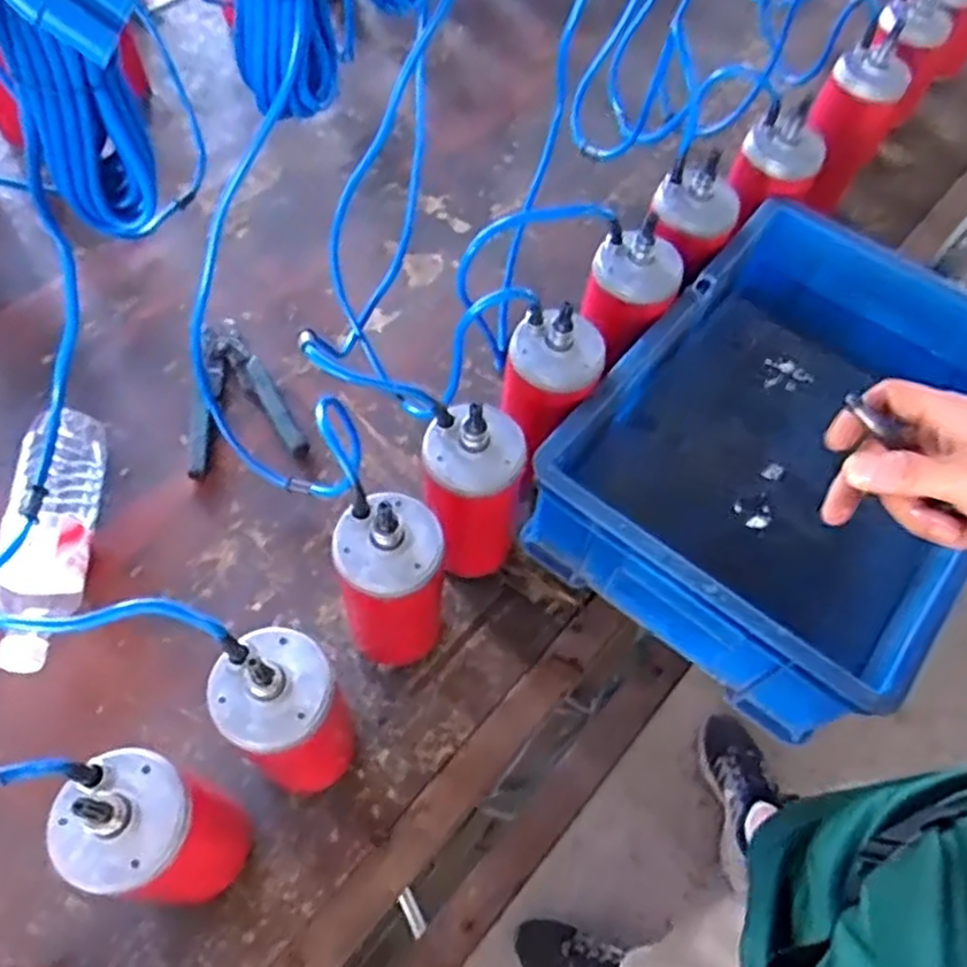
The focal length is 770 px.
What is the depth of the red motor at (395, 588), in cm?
58.2
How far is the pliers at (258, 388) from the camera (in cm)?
77.0
